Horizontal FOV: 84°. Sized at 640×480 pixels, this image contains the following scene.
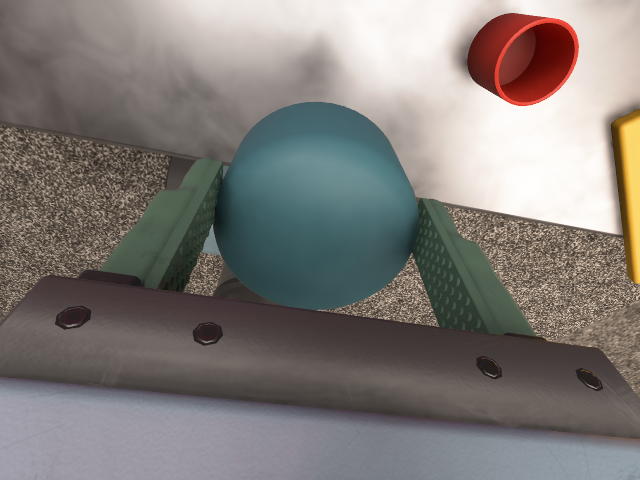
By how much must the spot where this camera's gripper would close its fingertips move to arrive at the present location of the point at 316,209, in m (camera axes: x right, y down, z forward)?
(-0.002, 0.006, -0.025)

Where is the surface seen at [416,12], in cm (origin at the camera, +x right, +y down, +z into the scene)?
(8.1, -19.1, 29.8)

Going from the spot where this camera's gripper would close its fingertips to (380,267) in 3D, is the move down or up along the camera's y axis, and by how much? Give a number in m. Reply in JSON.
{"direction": "down", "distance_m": 0.028}

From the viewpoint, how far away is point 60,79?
1.065 feet

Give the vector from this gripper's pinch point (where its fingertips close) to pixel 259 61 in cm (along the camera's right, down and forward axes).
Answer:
(-5.5, -14.3, 16.6)

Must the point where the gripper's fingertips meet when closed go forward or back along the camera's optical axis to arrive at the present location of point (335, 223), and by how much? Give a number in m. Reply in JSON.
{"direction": "back", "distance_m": 0.022}

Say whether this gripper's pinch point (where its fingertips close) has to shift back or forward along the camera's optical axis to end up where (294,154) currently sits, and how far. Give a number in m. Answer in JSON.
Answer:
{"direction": "back", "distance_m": 0.030}

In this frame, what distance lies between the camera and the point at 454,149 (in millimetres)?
368

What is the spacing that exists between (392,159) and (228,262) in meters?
0.078

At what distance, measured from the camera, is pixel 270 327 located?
2.45 inches

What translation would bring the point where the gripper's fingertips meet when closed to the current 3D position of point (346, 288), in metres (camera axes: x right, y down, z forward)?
(0.011, 0.038, -0.001)

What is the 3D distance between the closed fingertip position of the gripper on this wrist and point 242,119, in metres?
0.233

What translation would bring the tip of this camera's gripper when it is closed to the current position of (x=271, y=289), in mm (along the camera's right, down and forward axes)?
(-21, 38, 1)

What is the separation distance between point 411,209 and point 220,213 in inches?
2.88

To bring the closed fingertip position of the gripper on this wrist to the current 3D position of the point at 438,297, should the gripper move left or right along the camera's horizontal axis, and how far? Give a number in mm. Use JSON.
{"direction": "right", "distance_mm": 40}

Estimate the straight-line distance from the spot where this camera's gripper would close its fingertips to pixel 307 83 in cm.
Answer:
21.9

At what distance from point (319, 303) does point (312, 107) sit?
3.34 inches

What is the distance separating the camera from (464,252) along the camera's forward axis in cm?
12.0

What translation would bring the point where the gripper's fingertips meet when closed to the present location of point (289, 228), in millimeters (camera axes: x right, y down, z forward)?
(-12, 13, -21)

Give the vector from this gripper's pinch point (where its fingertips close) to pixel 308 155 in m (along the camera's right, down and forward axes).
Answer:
(-0.004, -0.012, -0.031)
